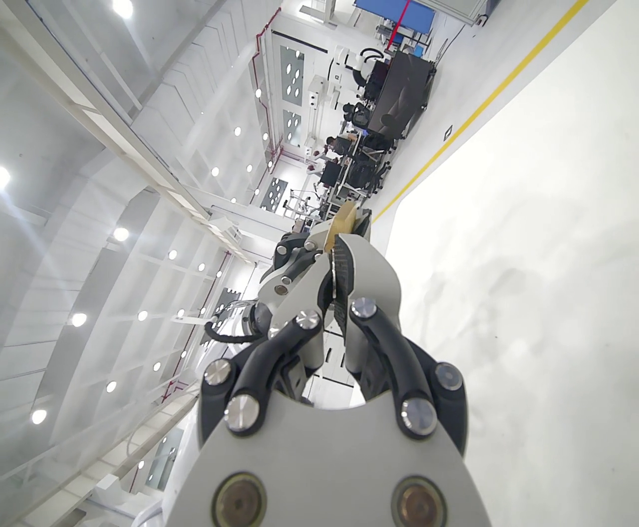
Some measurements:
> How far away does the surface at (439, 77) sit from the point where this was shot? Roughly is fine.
Approximately 10 ft.
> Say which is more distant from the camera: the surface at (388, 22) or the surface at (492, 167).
The surface at (388, 22).
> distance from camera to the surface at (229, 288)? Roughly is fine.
Approximately 20 ft.
